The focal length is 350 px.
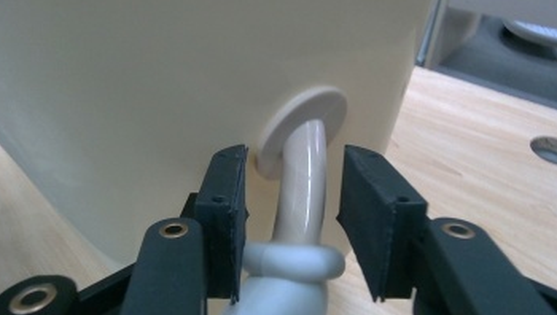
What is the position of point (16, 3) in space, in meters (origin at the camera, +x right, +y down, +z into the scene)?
(-0.070, -0.041, 0.088)

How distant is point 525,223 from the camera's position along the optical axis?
322 millimetres

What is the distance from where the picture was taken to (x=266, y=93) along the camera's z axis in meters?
0.121

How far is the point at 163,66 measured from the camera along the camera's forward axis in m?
0.105

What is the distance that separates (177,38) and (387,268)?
84 mm

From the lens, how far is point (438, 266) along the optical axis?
0.210ft

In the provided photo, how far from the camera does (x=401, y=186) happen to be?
7.9cm

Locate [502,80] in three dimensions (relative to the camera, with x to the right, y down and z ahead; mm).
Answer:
(970, -337, 1525)

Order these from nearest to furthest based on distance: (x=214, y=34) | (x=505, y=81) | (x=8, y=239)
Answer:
(x=214, y=34)
(x=8, y=239)
(x=505, y=81)

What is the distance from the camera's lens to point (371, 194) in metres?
0.082

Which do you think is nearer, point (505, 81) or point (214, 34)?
point (214, 34)

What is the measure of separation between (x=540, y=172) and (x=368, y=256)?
1.229ft

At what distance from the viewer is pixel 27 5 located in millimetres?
88

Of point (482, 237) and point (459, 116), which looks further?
point (459, 116)

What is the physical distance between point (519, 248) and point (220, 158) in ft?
1.034

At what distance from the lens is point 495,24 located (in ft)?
6.263

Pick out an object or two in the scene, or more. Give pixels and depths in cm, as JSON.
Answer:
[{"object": "pale curved handle", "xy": [303, 191], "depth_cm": 9.5}]

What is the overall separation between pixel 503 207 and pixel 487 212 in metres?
0.018
